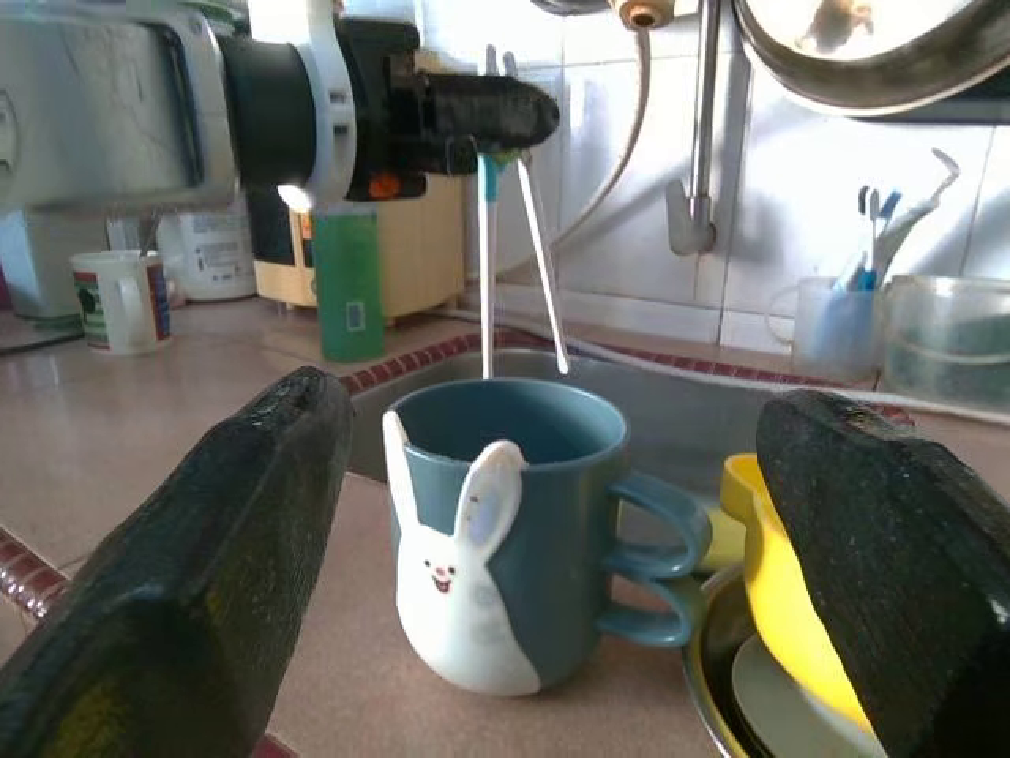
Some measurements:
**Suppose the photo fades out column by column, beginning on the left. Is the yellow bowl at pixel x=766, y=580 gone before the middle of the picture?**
no

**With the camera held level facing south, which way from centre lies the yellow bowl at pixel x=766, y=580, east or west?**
west

